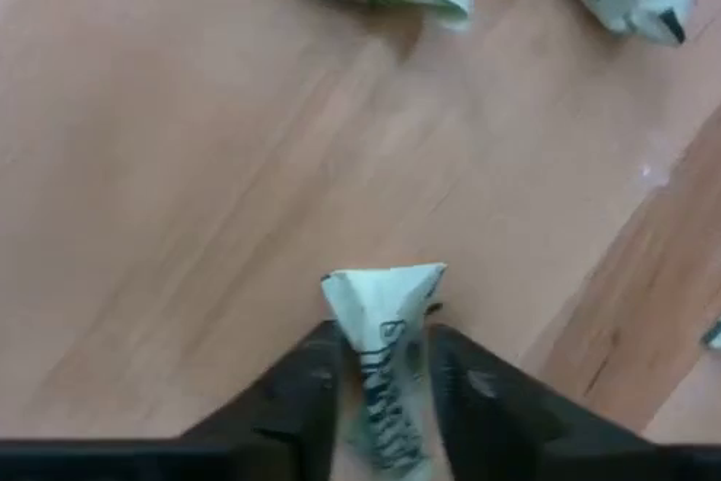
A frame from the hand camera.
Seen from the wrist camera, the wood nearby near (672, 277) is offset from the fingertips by 73 millimeters right.
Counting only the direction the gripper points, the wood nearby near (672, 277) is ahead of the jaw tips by 16 millimeters.
